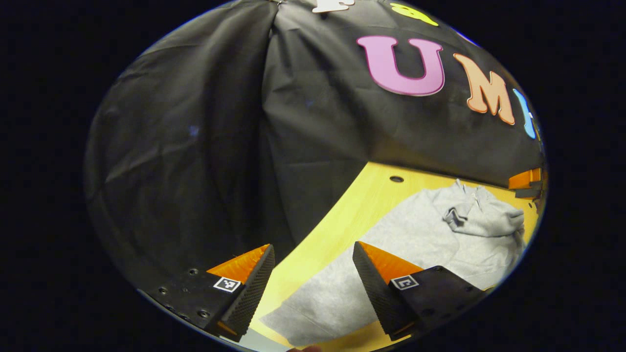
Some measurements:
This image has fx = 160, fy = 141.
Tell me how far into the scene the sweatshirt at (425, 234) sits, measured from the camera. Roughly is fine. Maybe 24 cm.
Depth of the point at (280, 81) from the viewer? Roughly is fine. Estimated at 50 cm.
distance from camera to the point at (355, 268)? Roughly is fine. I'd say 21 cm.
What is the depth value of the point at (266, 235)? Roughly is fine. Roughly 65 cm from the viewpoint.
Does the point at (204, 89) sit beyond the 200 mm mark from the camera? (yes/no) yes
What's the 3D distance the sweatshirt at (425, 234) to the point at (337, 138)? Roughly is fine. Roughly 49 cm in a straight line.
